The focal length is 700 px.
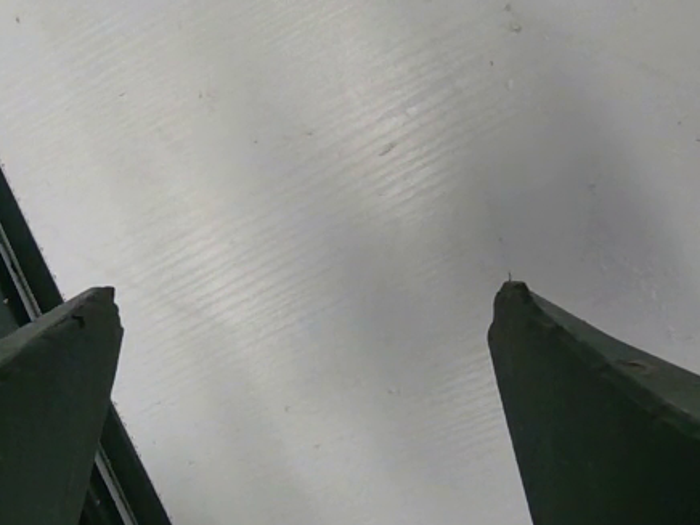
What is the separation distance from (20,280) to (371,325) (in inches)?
6.79

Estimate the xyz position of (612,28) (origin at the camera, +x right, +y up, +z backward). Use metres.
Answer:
(0.103, 0.092, -0.272)

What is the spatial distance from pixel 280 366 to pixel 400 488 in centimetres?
7.4

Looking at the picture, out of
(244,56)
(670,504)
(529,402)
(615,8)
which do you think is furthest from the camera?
(244,56)

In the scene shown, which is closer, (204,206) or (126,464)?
(204,206)

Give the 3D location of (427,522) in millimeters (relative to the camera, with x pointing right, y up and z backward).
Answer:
(33, -112, -309)

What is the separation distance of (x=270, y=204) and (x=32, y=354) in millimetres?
204

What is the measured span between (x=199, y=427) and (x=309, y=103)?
0.15 meters

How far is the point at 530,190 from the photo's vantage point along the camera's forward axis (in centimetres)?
28.5

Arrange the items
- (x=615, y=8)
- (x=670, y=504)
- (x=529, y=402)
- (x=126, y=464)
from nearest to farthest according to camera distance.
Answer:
(x=670, y=504)
(x=529, y=402)
(x=615, y=8)
(x=126, y=464)

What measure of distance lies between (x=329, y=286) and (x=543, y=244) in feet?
0.30

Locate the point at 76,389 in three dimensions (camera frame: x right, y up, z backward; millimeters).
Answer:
(-48, -22, -120)

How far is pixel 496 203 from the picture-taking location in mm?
287

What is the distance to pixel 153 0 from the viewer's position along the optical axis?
29.7 cm

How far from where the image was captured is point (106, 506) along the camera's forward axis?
34.0 centimetres

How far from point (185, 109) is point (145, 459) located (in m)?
0.16

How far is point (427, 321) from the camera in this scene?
29.8cm

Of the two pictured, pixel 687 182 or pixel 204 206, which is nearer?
pixel 687 182

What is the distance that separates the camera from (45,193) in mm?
316

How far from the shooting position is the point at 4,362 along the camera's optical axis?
0.10 meters

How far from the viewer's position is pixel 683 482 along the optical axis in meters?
0.08

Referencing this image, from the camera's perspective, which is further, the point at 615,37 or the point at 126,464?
the point at 126,464

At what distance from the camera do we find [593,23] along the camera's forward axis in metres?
0.27
